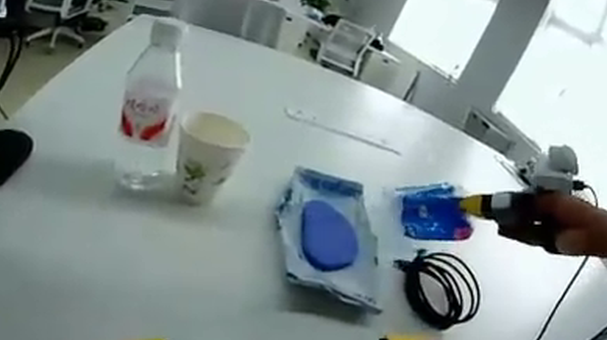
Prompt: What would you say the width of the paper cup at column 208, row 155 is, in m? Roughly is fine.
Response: 0.06 metres

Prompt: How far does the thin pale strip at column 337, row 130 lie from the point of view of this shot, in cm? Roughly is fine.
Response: 69 centimetres

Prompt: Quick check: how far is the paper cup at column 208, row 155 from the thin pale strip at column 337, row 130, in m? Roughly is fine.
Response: 0.45 metres

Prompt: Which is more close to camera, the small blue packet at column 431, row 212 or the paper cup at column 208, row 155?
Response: The paper cup

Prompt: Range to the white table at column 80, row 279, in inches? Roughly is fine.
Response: 9 inches

